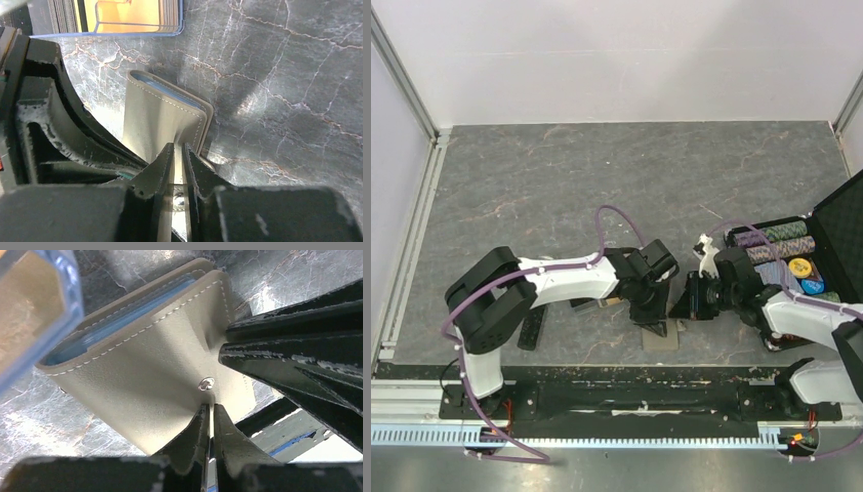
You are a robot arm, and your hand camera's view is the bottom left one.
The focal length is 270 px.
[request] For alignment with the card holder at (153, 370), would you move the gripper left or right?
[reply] left
